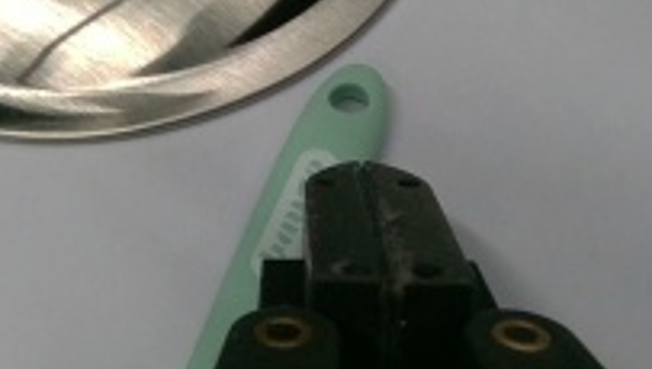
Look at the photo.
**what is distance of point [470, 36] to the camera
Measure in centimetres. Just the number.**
14.1

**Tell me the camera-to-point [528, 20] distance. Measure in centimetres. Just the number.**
14.3

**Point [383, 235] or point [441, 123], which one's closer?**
point [383, 235]

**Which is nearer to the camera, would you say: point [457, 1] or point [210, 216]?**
point [210, 216]

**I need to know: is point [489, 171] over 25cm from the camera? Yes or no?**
no

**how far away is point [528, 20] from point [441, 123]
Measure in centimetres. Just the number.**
3.2

